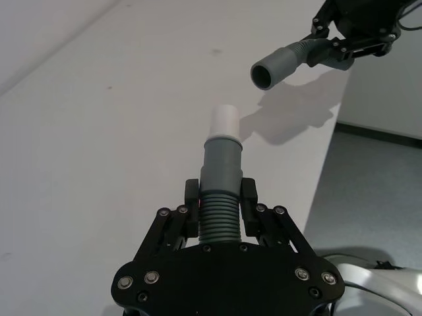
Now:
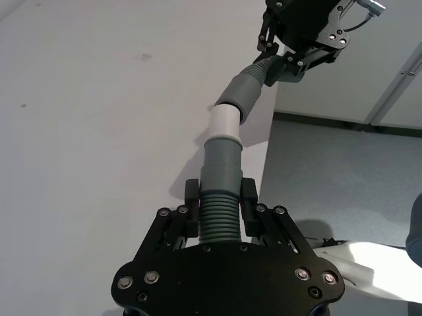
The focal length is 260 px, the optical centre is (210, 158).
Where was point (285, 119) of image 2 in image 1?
[346, 131]
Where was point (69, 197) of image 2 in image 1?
[140, 168]
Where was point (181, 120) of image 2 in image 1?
[246, 111]
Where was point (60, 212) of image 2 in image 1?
[132, 179]
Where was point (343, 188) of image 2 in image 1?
[406, 212]
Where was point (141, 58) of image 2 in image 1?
[213, 54]
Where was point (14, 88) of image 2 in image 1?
[104, 74]
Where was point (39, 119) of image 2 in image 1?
[121, 101]
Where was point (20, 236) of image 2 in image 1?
[99, 194]
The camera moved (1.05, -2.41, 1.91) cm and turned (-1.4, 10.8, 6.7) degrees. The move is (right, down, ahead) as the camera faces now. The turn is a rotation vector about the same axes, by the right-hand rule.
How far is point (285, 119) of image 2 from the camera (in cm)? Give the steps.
Same point in image 1: (346, 131)
Lens distortion: small
Corrected for the turn = (346, 131) rotated by (1.4, -10.8, -6.7) degrees = (285, 115)
Disparity in y = 115 - 119 = -4 px, too small to triangulate
Estimated depth: about 126.9 cm
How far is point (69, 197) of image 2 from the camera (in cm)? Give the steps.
Same point in image 1: (140, 168)
Lens distortion: small
Corrected for the turn = (140, 168) rotated by (1.4, -10.8, -6.7) degrees = (86, 174)
Disparity in y = 174 - 197 = -23 px
Pixels from centre = 174 - 158 = 16 px
Depth = (focal length * move down - pixels from centre * move ahead) / disparity = (260 * (-2.41) - 16 * 1.91) / (-23) = (-626.6 - 30.56) / (-23) = -657.16 / (-23) = 28.6 cm
